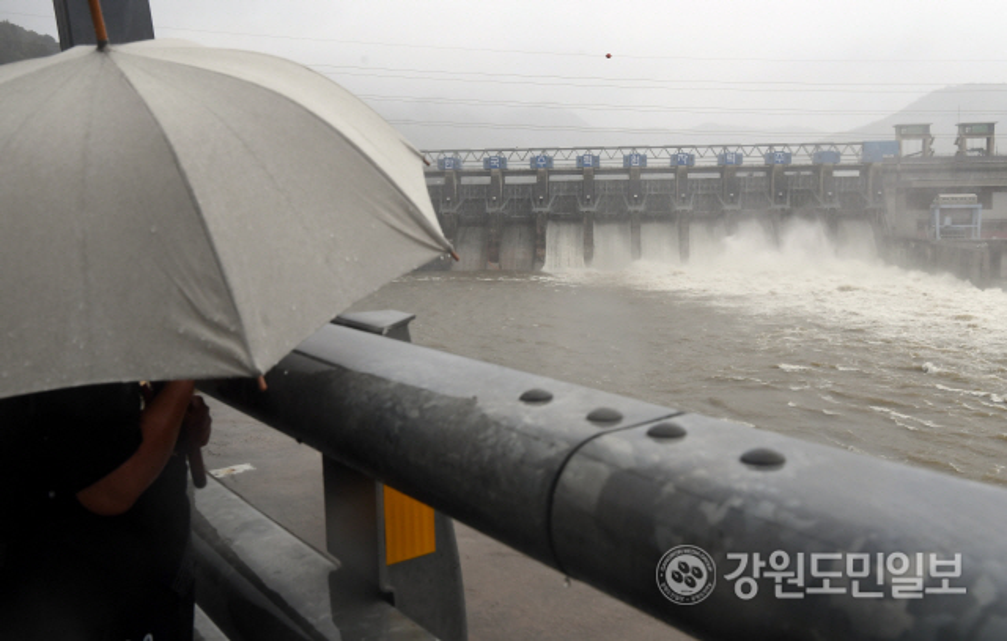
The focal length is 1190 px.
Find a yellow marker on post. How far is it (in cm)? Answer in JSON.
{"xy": [406, 528], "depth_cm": 249.7}
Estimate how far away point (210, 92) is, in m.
2.140
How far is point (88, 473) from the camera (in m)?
2.054
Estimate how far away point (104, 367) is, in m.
1.836
